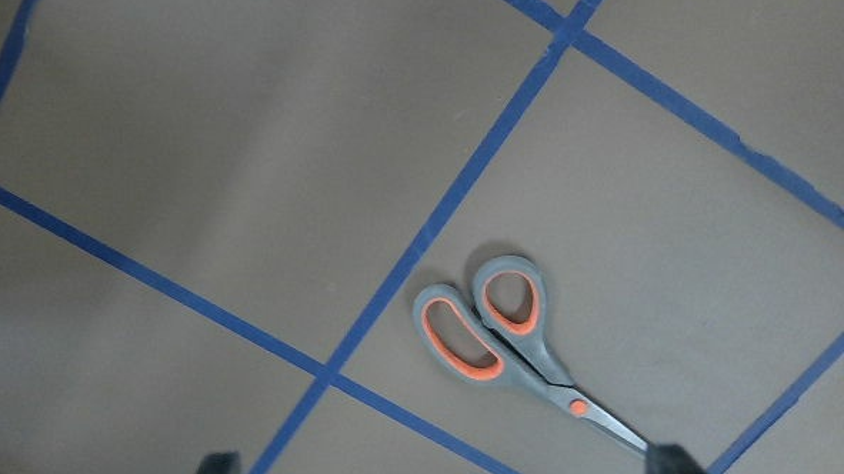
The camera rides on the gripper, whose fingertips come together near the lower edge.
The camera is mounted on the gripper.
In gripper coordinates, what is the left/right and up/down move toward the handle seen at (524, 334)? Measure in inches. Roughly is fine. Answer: right 2 inches, down 1 inch
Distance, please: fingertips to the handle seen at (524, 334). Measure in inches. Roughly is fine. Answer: 9 inches
